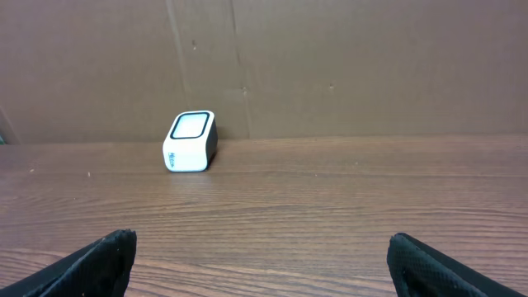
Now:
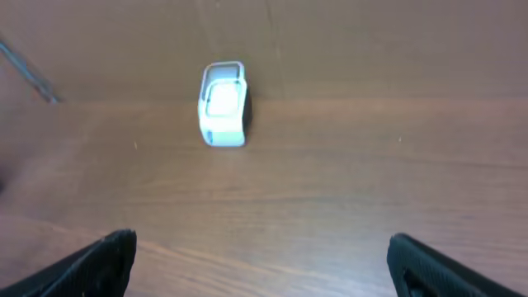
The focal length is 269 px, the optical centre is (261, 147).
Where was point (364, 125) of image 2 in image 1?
[322, 154]
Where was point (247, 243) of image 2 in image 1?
[198, 249]
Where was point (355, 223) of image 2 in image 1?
[317, 224]
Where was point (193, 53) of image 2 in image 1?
[166, 93]
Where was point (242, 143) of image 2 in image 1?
[204, 167]
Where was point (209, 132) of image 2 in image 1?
[171, 154]
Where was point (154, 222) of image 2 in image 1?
[90, 236]
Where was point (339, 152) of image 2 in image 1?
[299, 172]
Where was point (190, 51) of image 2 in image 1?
[163, 91]
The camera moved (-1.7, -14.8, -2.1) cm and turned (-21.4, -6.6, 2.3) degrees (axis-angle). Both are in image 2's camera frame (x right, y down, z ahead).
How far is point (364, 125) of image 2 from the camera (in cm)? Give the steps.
Same point in image 1: (322, 154)
Lens distortion: small
Without the rotation = (322, 154) rotated by (21.4, 6.6, -2.3) degrees = (359, 44)
Parallax in y = 44 - 125 = -81 px
Pixels from centre = 44 - 147 = -103 px
Depth = (focal length * move down - pixels from centre * move ahead) / parallax = (269 * (-14.8) - (-103) * (-2.1)) / (-81) = (-3981.2 - 216.3) / (-81) = -4197.5 / (-81) = 51.8 cm
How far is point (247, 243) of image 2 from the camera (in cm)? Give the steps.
Same point in image 1: (198, 249)
Lens distortion: small
Without the rotation = (198, 249) rotated by (21.4, 6.6, -2.3) degrees = (235, 145)
Parallax in y = 145 - 243 = -98 px
Pixels from centre = 145 - 147 = -2 px
Depth = (focal length * move down - pixels from centre * move ahead) / parallax = (269 * (-14.8) - (-2) * (-2.1)) / (-98) = (-3981.2 - 4.2) / (-98) = -3985.4 / (-98) = 40.7 cm
